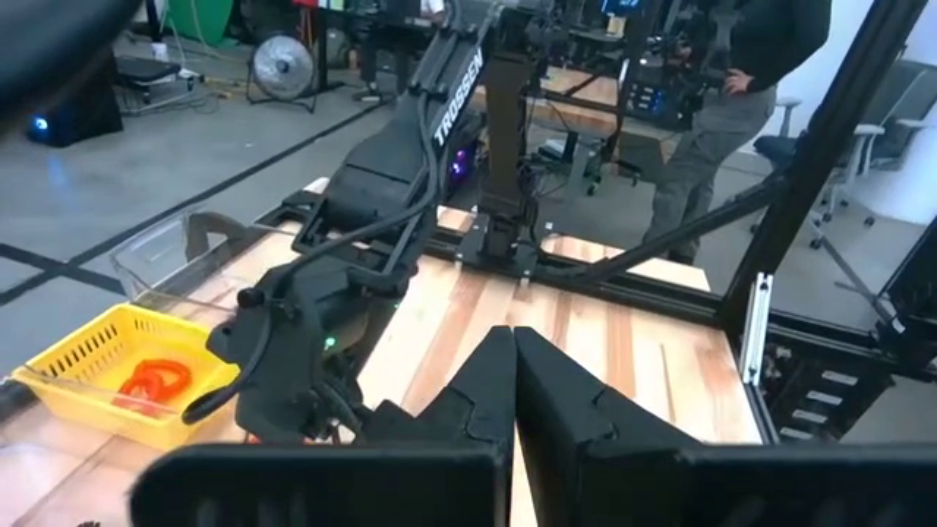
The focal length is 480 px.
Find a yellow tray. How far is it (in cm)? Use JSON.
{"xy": [76, 374], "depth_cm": 44.8}
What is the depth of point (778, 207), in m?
0.61
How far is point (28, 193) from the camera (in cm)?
242.6
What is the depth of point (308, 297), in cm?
28.1
